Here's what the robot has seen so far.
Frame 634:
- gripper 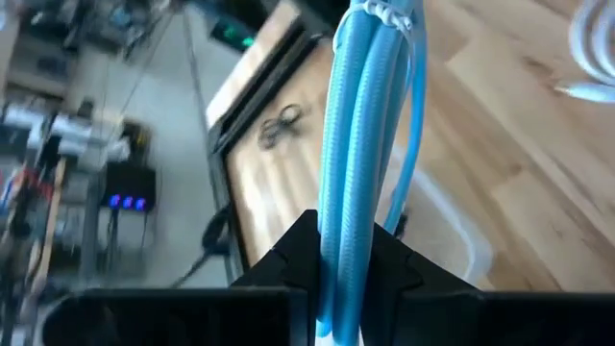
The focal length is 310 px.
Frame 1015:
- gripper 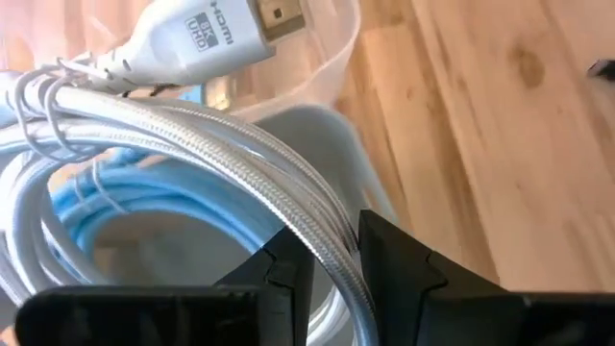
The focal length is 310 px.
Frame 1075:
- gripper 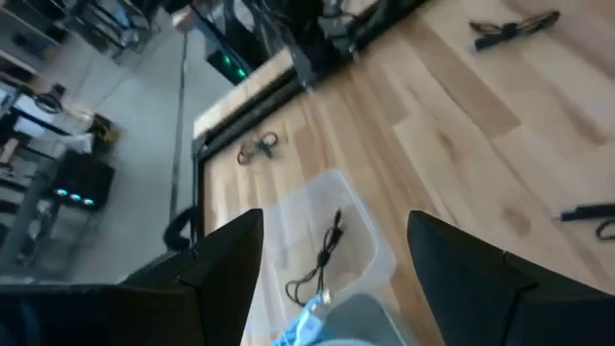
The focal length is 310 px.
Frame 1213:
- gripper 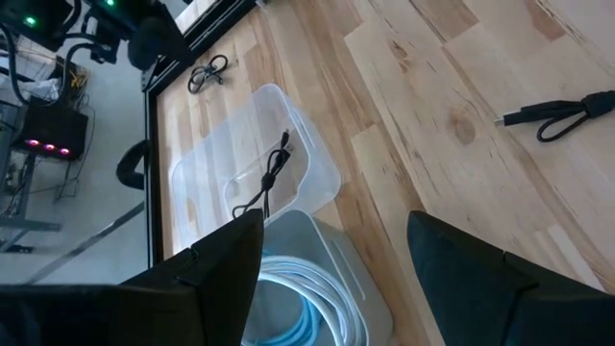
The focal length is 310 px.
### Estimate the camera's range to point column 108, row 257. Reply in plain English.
That's 2.312 meters.

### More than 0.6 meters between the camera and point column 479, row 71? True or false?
False

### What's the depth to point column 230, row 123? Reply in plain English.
I'd estimate 0.508 meters.

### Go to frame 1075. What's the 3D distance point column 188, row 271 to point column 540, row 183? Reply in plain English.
The distance is about 0.378 meters.

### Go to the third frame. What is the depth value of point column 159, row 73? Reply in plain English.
Approximately 3.986 meters.

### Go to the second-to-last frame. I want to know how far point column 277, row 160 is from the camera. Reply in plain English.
0.592 meters, roughly.

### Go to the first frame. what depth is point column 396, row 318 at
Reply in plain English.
0.064 meters from the camera.

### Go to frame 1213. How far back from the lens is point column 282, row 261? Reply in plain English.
It's roughly 0.271 meters from the lens.

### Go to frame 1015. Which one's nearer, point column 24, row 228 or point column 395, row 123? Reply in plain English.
Pretty sure it's point column 24, row 228.

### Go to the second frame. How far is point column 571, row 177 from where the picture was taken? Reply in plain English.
Roughly 0.204 meters from the viewpoint.

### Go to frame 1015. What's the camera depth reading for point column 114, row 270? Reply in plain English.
I'd say 0.209 meters.

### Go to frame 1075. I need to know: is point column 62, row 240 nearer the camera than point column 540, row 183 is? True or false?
False

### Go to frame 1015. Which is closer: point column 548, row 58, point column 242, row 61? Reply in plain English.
Point column 242, row 61 is nearer.

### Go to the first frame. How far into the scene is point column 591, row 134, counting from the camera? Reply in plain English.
0.239 meters.

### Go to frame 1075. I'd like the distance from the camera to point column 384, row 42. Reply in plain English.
0.560 meters from the camera.

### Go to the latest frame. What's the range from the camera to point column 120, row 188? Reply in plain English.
I'd estimate 2.481 meters.

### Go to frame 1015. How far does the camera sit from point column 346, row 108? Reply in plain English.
0.225 meters.

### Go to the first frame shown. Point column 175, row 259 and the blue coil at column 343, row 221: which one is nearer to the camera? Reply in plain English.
Looks like the blue coil at column 343, row 221.

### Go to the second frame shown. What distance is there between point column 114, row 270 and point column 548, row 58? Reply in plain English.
0.338 meters

